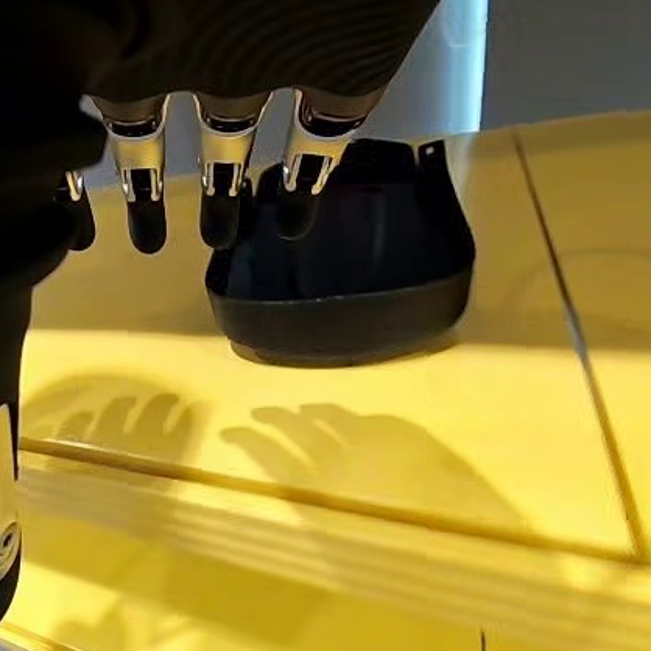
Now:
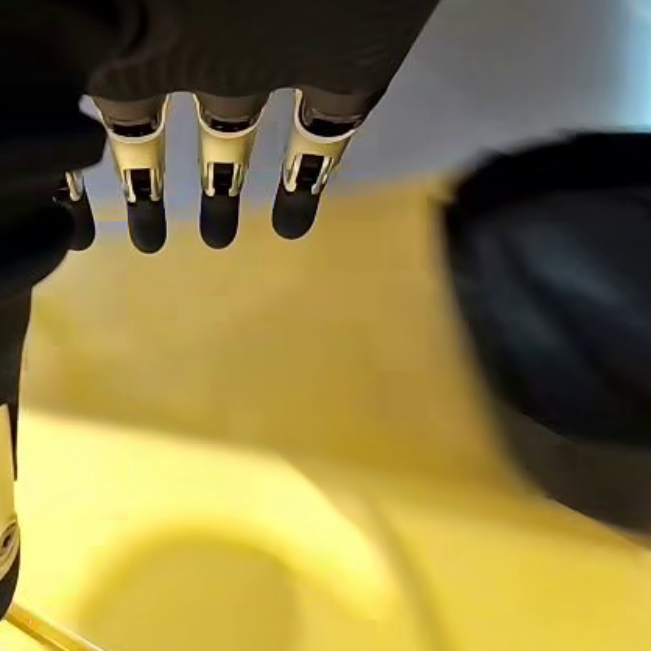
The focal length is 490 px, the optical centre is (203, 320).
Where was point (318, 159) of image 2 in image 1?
on the gripper
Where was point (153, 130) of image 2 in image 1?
on the gripper
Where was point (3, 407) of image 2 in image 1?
on the gripper
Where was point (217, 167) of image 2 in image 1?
on the gripper
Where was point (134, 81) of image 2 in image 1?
on the gripper
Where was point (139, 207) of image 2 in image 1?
on the gripper
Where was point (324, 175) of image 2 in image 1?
on the gripper
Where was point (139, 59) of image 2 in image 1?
on the gripper
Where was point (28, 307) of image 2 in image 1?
on the gripper
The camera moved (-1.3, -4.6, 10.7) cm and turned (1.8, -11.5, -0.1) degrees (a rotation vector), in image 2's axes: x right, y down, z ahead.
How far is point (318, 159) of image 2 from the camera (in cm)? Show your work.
Same point in image 1: it moves with the camera, so can't triangulate
Depth ~ 14.0 cm
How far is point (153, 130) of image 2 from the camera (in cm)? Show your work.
Same point in image 1: it moves with the camera, so can't triangulate
Depth ~ 13.9 cm
